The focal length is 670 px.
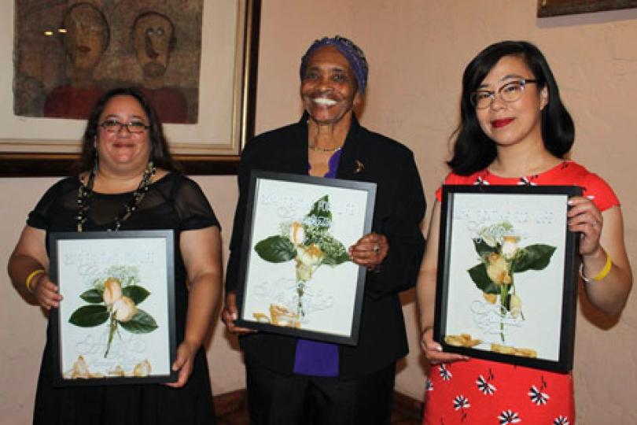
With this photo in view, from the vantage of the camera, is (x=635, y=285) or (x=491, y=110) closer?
(x=491, y=110)

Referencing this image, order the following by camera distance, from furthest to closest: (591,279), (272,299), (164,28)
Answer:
1. (164,28)
2. (272,299)
3. (591,279)

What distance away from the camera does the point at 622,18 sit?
2.58 m

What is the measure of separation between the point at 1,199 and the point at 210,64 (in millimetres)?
1134

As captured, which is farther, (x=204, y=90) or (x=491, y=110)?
(x=204, y=90)

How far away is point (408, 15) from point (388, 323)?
6.51 feet

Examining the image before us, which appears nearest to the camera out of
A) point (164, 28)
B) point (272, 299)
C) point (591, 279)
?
point (591, 279)

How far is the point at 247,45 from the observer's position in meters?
3.35

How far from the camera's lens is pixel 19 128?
8.87 feet

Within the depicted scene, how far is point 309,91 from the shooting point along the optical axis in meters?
2.06

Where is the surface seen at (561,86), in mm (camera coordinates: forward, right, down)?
(2807, 1014, -523)

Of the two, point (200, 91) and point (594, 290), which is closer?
point (594, 290)

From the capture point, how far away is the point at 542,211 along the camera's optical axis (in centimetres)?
158

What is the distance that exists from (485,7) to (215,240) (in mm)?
1815

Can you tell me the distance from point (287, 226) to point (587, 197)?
0.79 metres

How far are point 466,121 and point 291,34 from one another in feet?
6.35

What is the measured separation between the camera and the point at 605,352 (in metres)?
2.71

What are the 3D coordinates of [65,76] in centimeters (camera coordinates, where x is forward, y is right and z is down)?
(278, -104, -56)

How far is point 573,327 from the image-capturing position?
1554 millimetres

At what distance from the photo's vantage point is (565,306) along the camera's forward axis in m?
1.55

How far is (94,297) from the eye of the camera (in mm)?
1884

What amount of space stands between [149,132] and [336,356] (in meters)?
0.90

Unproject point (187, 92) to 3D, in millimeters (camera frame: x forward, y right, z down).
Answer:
(3197, -621, -569)
